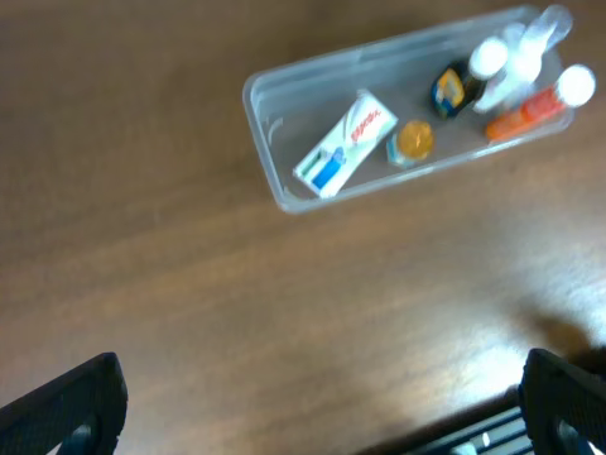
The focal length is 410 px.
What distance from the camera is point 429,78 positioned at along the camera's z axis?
497 millimetres

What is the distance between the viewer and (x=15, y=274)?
44.3 cm

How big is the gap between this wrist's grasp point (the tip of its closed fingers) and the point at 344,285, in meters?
0.378

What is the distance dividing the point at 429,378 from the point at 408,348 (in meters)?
0.044

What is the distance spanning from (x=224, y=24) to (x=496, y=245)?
0.419 m

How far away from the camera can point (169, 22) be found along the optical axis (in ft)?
1.568

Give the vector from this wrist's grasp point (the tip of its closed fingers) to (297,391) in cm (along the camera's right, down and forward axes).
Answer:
(-1.1, 14.8, 36.0)

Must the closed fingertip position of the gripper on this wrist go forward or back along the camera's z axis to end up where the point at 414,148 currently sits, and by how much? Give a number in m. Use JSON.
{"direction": "forward", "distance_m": 0.332}

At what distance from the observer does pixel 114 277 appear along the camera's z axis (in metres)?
0.450

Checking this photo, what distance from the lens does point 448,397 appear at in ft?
1.535

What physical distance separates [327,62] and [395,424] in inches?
15.60

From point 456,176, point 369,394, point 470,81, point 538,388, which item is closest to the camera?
point 538,388

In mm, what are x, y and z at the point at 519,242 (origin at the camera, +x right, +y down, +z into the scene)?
(268, 18, 490)

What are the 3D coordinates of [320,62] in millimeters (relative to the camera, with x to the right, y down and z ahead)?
(16, -155, 385)

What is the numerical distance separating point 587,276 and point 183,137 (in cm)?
52.0

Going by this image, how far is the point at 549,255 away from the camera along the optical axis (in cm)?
49.2

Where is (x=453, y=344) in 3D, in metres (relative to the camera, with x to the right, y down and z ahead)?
(0.178, 0.138, 0.473)

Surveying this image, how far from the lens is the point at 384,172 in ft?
1.590

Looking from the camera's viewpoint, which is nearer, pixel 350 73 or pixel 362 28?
pixel 350 73

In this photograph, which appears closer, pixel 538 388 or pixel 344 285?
pixel 538 388

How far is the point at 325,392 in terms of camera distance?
0.458 m

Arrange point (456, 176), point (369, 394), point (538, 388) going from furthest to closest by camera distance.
point (456, 176)
point (369, 394)
point (538, 388)

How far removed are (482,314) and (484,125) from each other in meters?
0.232

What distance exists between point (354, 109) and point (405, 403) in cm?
33.9

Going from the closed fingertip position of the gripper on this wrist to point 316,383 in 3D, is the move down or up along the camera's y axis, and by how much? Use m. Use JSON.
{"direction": "down", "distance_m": 0.141}

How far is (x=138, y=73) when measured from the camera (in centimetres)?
47.1

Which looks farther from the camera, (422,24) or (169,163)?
(422,24)
